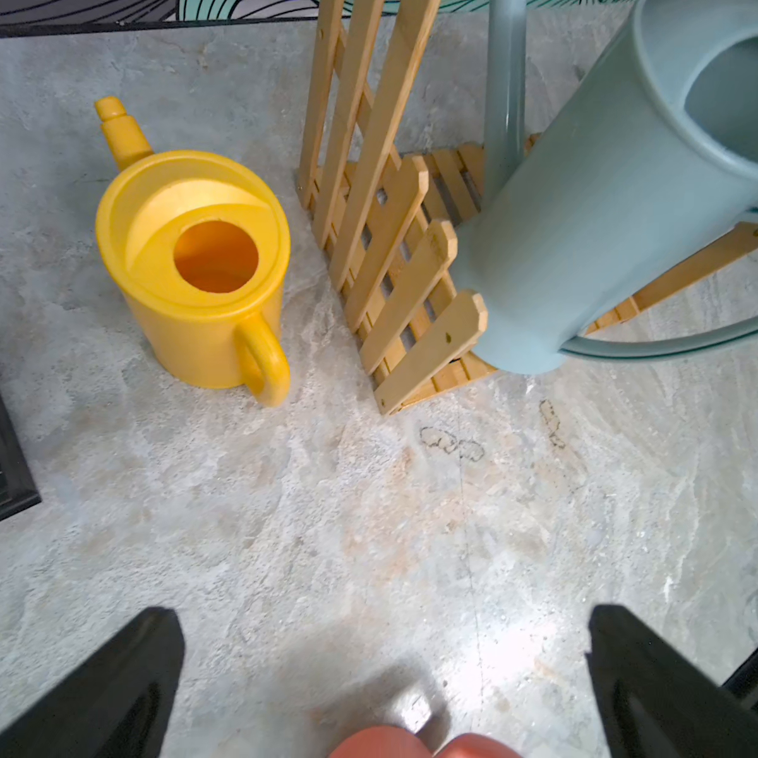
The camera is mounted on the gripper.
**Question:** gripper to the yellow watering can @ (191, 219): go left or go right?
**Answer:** Left.

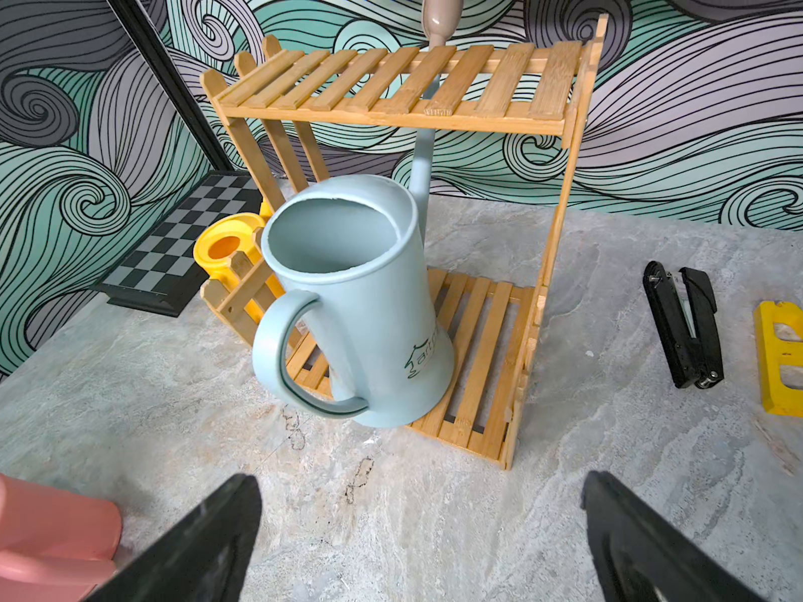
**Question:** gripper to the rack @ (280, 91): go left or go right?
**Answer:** Left.

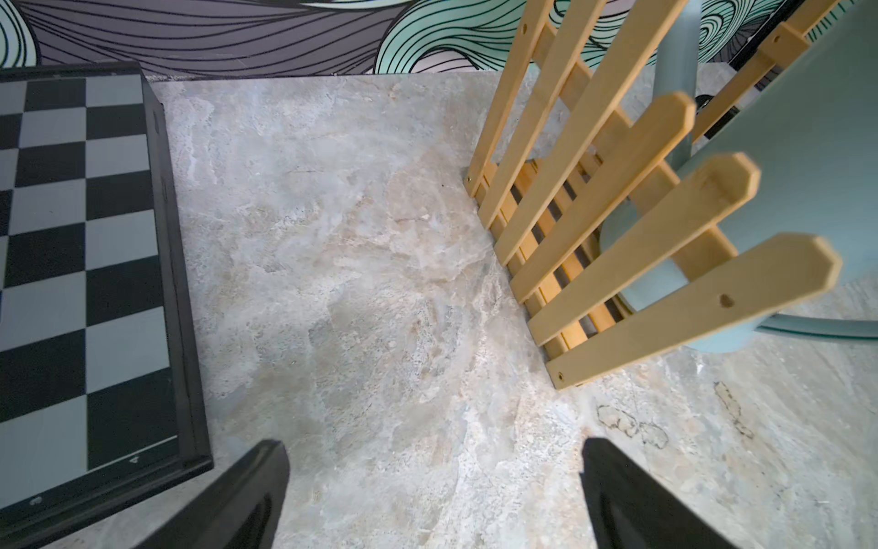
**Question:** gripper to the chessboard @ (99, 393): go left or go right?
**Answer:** Left.

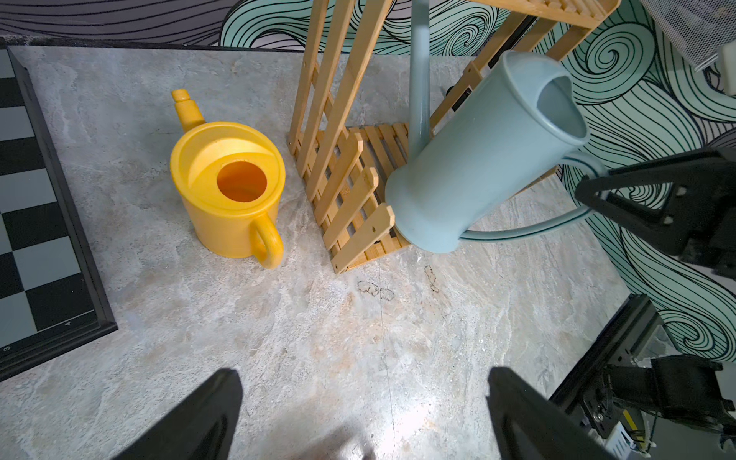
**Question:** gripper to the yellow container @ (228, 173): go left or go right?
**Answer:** Left.

